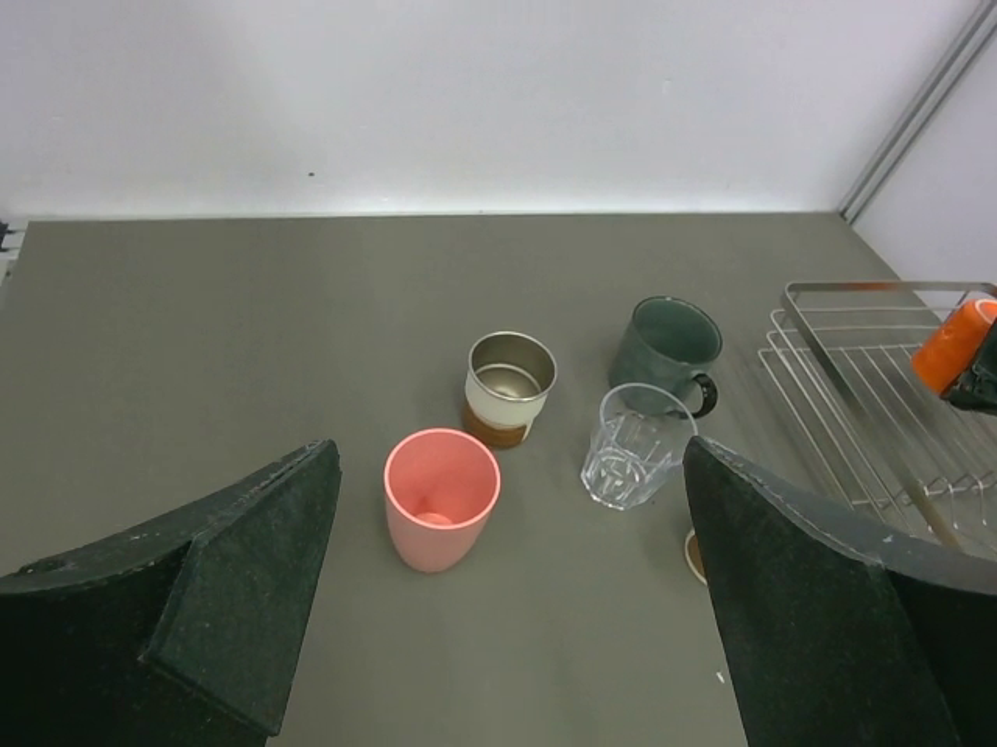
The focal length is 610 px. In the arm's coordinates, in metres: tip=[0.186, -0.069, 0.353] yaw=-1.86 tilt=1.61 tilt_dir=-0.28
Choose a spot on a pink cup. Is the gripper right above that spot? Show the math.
Pink cup: pixel (441, 473)
Going straight down, the gripper lands at: (416, 745)
Offset right in the picture ≈ -0.004 m
Offset up in the picture ≈ 0.174 m
Picture right, in the arm's axes = (cos(yaw), sin(yaw)) = (cos(-1.86), sin(-1.86)) = (-0.285, -0.958)
Picture up, in the arm's axes = (-sin(yaw), cos(yaw)) = (0.958, -0.285)
Move = offset right × picture right + offset up × picture up = -0.004 × (-0.285, -0.958) + 0.174 × (0.958, -0.285) = (0.168, -0.046) m
Goal = tip + move = (0.186, -0.069) + (0.168, -0.046) = (0.354, -0.115) m
Length of the move = √(0.168² + (-0.046)²) = 0.174 m
Lined up (within 0.02 m)? 0.174 ≥ 0.02, so no
